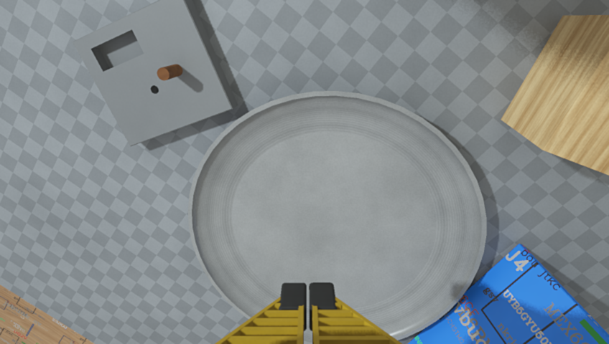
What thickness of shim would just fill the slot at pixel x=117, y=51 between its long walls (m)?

0.013 m

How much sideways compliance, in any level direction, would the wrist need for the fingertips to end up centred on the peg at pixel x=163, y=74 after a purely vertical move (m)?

0.105 m

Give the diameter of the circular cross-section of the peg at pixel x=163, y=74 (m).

0.007 m

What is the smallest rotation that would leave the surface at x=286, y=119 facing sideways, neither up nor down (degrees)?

70 degrees

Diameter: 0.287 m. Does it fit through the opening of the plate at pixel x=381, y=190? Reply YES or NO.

NO

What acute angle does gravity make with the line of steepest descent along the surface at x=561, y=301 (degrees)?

25 degrees

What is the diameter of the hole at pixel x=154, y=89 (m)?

0.005 m

